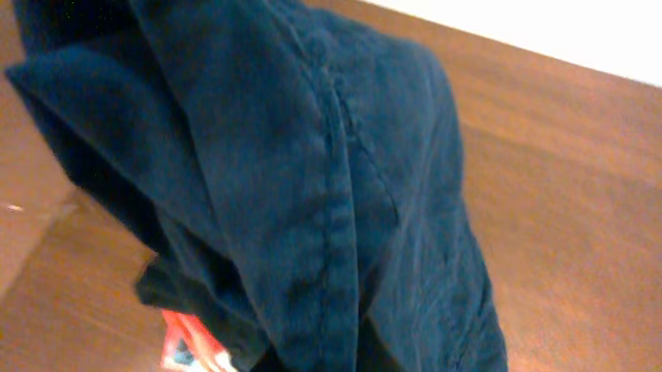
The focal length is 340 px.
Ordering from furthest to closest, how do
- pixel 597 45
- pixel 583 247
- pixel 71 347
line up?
pixel 597 45 → pixel 583 247 → pixel 71 347

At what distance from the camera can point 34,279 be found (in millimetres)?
366

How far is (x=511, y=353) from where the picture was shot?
345 mm

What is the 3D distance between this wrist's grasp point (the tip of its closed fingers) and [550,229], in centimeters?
38.5

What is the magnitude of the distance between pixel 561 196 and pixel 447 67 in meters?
0.217

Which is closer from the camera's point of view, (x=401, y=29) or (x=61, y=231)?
(x=61, y=231)

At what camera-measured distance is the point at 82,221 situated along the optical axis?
38.7 cm

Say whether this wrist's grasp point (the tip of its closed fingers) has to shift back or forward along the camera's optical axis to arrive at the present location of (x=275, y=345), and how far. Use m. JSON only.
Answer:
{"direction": "back", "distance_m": 0.032}

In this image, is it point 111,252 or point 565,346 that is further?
point 111,252

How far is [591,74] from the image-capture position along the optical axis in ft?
1.473

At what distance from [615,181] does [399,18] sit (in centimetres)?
35.1

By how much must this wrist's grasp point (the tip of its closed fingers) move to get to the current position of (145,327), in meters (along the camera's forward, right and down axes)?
(0.253, -0.195, 0.113)

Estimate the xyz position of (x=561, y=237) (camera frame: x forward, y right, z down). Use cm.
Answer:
(38.2, 26.3, 5.8)

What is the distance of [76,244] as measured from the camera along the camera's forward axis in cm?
37.8

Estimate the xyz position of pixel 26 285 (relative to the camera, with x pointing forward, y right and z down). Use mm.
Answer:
(364, -335, 109)

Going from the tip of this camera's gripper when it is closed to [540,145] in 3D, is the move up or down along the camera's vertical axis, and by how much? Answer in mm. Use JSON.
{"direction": "up", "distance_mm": 86}

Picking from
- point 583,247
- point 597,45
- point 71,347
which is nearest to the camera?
point 71,347

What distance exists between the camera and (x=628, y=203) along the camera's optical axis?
394mm

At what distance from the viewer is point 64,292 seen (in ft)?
1.187

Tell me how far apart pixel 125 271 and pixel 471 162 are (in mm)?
419

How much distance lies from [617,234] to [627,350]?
0.124 meters

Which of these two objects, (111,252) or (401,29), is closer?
(111,252)

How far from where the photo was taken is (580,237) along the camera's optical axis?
0.382m

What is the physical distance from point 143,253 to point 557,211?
0.478 meters

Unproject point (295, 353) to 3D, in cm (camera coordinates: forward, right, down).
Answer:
(6.0, -0.7, 3.0)

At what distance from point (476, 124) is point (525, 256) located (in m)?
0.170

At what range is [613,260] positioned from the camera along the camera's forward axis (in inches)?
14.70
